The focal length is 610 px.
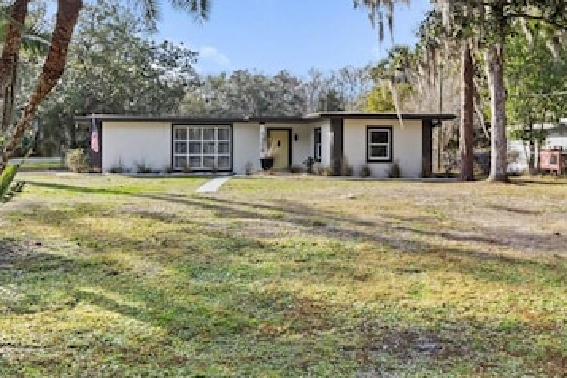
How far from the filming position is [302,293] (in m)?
5.28

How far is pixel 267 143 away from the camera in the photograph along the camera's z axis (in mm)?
24204

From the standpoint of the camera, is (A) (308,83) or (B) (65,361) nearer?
(B) (65,361)

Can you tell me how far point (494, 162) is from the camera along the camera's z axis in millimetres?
17946

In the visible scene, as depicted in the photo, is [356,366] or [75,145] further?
[75,145]

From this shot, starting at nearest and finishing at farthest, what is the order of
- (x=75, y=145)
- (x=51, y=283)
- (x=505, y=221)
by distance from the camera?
(x=51, y=283), (x=505, y=221), (x=75, y=145)

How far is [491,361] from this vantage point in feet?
12.2

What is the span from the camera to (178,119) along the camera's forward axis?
73.1 feet

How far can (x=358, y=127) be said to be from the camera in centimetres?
2168

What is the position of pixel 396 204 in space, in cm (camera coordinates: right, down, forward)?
(222, 28, 1207)

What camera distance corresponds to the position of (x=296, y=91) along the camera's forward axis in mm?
49869

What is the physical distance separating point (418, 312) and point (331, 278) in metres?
1.23

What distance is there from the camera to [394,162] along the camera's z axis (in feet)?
72.1

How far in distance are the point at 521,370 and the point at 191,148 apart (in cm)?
2021

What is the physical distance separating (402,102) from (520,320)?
24.4m

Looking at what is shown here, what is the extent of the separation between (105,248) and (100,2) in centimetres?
2259

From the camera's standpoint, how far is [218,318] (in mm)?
4549

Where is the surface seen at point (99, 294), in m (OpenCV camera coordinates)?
(-1.57, 0.89, 5.19)

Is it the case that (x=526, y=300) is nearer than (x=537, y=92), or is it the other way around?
(x=526, y=300)

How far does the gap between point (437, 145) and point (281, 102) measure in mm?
23575

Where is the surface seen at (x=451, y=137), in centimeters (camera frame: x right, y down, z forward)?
(702, -218, 2537)

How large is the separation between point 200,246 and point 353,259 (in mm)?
1916

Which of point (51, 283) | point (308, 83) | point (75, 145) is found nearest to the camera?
point (51, 283)
